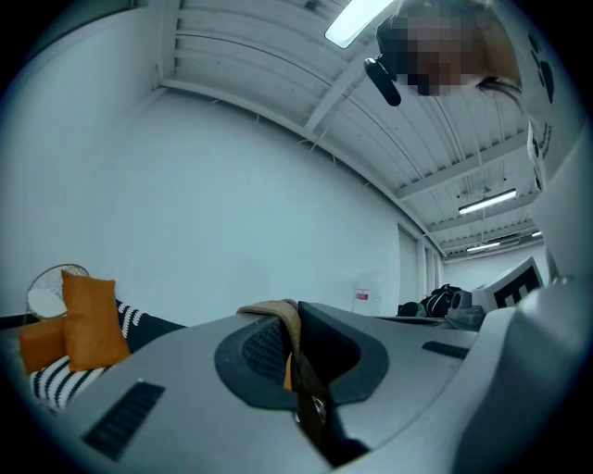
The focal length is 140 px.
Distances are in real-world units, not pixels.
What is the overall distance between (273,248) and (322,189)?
0.932 metres

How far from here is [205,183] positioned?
99.4 centimetres

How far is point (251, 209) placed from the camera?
3.741 ft

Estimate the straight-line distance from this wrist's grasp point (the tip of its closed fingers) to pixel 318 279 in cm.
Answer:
124.9

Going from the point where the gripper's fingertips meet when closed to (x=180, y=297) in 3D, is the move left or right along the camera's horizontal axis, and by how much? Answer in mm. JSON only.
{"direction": "left", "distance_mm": 802}

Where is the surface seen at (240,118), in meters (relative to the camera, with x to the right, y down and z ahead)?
(-0.655, -1.373, 1.281)

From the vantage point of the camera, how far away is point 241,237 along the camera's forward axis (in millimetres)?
1052

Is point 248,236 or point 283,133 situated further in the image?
point 283,133

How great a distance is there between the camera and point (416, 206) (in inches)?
97.04

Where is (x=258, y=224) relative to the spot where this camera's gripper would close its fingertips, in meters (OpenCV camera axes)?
(-0.323, -0.147, 1.034)

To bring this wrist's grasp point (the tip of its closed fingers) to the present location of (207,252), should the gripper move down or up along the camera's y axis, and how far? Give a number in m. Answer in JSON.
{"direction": "down", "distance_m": 0.066}

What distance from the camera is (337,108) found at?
4.091ft

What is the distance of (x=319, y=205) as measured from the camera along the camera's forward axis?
150.1 cm

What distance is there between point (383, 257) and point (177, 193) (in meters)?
2.520

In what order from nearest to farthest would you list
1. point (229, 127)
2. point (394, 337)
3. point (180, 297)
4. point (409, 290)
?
point (394, 337)
point (180, 297)
point (229, 127)
point (409, 290)

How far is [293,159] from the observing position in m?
1.487

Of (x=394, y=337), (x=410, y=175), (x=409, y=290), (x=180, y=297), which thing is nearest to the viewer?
(x=394, y=337)

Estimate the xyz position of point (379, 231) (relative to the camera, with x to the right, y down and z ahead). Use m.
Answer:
(1.268, -0.059, 1.971)

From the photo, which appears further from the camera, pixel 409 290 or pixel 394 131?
pixel 409 290

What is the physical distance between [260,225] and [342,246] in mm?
917

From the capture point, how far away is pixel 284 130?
5.084 feet

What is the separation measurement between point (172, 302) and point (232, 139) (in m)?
1.520

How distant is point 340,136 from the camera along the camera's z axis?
158.1cm

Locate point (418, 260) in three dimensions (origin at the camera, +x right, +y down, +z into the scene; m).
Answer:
(3.192, 0.657, 2.980)

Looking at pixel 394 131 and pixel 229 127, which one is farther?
pixel 394 131

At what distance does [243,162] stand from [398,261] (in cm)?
271.9

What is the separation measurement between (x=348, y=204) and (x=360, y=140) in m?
0.895
